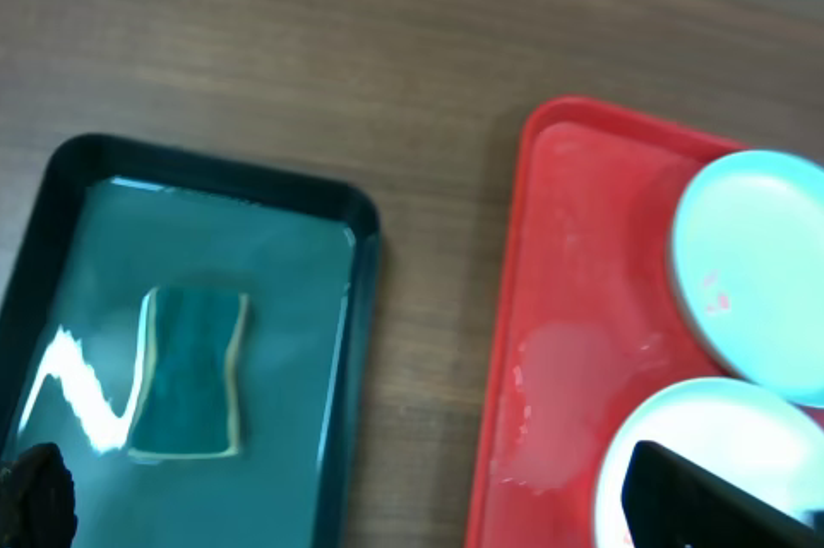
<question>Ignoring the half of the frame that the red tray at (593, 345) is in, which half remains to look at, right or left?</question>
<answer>left</answer>
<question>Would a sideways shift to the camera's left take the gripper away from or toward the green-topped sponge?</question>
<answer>toward</answer>
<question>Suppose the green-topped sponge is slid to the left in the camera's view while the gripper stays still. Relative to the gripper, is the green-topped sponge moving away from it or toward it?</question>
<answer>away from it</answer>
